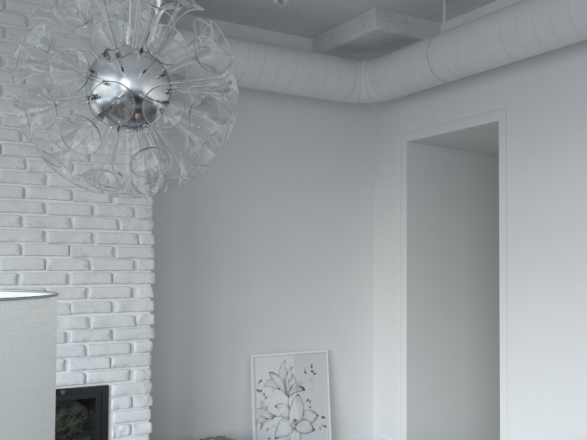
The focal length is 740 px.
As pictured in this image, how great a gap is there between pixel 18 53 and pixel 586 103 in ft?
10.7

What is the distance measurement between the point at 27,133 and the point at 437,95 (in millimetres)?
3860

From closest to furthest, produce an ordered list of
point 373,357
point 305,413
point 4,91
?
point 4,91, point 305,413, point 373,357

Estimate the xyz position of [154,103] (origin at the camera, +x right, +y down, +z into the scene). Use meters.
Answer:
(-0.32, -0.27, 1.77)

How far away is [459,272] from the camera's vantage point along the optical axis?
5.72 m

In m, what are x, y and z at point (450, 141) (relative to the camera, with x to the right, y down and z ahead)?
(1.17, -0.58, 5.46)

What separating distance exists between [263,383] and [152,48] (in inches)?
152

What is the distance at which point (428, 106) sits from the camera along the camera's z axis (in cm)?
531

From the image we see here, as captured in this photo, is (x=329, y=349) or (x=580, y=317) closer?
(x=580, y=317)

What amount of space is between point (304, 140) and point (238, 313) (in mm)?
1371

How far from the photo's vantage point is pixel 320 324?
5535 millimetres

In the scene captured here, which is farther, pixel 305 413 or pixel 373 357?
pixel 373 357

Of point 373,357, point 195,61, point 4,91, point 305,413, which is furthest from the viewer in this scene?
point 373,357

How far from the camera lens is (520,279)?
448cm

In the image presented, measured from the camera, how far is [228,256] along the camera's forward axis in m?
5.20

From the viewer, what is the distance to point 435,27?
17.1 ft

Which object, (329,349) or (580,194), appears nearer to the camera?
(580,194)

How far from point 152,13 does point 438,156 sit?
4161mm

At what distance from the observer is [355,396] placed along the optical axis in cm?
566

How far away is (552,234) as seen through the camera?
14.0 ft

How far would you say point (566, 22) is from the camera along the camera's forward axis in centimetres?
375

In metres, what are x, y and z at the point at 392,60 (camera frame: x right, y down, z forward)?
(0.66, -1.07, 4.99)

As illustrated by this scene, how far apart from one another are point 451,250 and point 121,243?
2635 millimetres
